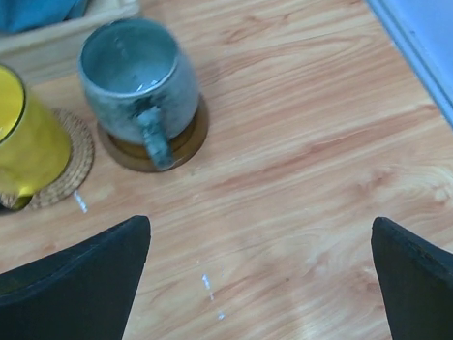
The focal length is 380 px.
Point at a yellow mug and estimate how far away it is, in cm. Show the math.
Position in the image: (18, 142)
Edges: (19, 77), (19, 209)
Span in pixels = 209 - 77 = 132 px
True span ≈ 10.4 cm
Distance from the camera = focal length · true span / span in pixels = 380 · 10.4 / 132 = 29.9 cm
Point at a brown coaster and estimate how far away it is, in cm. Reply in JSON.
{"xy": [130, 156], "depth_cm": 35.9}
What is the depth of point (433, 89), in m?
0.45
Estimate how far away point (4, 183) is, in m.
0.29
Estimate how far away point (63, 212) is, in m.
0.35
